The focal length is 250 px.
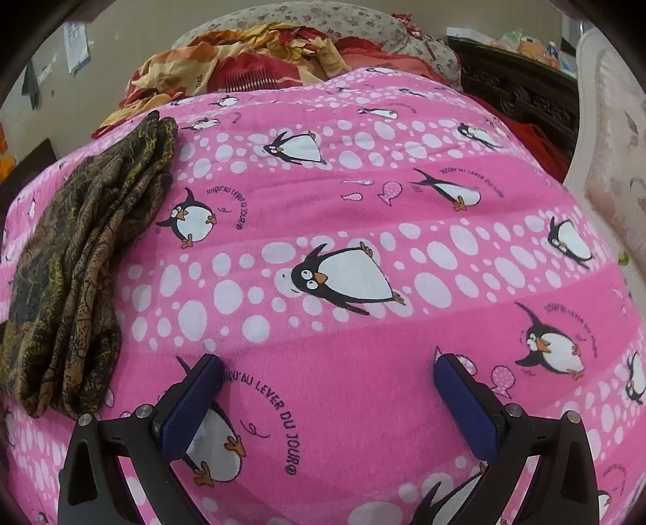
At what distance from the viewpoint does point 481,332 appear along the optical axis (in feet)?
0.354

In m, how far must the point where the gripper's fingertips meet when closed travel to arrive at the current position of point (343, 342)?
0.025

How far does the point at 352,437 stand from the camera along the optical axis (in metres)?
0.085

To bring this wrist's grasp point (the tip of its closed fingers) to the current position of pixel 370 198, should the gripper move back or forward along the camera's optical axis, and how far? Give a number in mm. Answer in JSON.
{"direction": "forward", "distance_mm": 37}

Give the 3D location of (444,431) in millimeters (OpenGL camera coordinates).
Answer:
(51, -63, -84)

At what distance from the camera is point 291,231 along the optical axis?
0.491ft

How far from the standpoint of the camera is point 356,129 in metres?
0.202

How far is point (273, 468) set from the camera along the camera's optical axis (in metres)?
0.078

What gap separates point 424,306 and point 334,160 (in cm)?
14.5

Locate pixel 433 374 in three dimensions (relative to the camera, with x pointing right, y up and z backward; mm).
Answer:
(49, -41, -99)

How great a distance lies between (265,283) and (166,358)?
6.6cm

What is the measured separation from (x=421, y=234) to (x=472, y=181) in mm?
79

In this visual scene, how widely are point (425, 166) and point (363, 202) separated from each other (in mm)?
75

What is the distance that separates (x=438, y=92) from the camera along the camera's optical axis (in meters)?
0.277

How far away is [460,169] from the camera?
170mm

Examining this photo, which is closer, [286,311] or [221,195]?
[286,311]

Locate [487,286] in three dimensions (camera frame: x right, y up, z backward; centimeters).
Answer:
(9.7, -0.1, -12.5)

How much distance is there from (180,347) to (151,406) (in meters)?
0.046

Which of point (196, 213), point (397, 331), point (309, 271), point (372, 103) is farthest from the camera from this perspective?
point (372, 103)

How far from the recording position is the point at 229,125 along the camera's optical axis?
0.632ft

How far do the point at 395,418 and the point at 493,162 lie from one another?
0.732 ft

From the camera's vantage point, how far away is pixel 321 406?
0.302 ft

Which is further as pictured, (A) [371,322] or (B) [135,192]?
(B) [135,192]

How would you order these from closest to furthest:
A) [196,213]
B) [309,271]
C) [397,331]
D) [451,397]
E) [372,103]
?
[451,397], [397,331], [309,271], [196,213], [372,103]

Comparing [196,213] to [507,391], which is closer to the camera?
[507,391]

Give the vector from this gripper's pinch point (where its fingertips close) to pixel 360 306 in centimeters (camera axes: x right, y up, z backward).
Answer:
(1.6, 2.6, 1.0)

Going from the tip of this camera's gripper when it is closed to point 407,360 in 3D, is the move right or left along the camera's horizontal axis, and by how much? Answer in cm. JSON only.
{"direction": "right", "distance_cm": 3.6}
